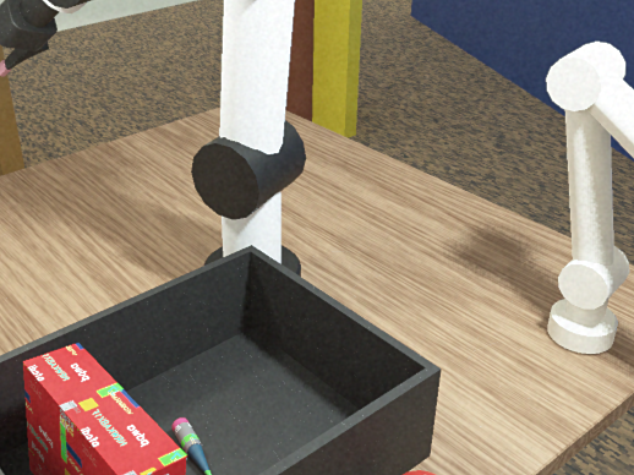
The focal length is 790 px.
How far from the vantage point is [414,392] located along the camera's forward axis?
30.59 inches

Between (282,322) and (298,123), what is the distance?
28.21 inches

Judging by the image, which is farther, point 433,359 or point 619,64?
point 433,359

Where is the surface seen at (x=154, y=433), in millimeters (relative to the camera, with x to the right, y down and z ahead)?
(-140, 170, 681)

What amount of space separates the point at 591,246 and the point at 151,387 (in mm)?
540

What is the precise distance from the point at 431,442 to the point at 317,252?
0.411 meters

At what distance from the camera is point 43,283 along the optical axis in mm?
1106

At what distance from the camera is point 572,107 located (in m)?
0.885

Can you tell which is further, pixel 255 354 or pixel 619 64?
pixel 255 354

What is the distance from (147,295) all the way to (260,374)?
171 mm

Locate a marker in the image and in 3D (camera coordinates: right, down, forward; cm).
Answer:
[191,443], at (-13.2, 21.7, 83.0)

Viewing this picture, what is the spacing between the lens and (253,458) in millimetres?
841

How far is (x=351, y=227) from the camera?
4.126ft

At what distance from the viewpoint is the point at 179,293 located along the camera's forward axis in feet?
3.001

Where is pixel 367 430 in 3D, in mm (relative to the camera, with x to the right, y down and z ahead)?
(46, 179, 746)

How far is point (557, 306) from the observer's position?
103.3 centimetres

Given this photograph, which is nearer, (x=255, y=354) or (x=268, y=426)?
(x=268, y=426)

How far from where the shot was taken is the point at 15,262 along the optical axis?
1149mm

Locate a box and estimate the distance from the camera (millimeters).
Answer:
(100, 456), 651 millimeters
